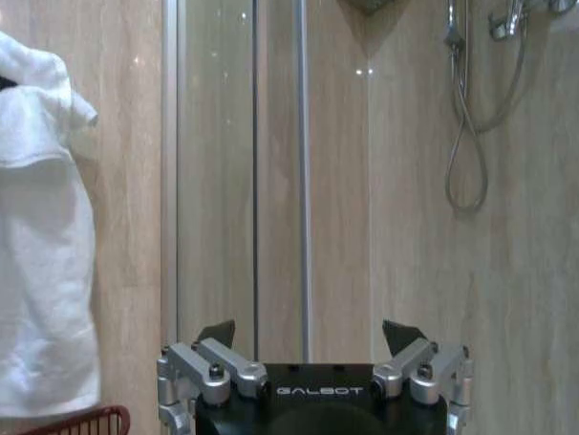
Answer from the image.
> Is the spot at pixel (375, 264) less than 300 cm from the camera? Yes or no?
yes
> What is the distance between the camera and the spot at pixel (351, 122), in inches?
50.4 in
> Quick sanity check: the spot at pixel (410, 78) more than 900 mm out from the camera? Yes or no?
yes
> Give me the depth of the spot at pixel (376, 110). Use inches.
52.0 in
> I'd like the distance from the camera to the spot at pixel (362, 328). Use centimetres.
127.8 cm
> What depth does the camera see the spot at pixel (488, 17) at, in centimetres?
101.0 cm
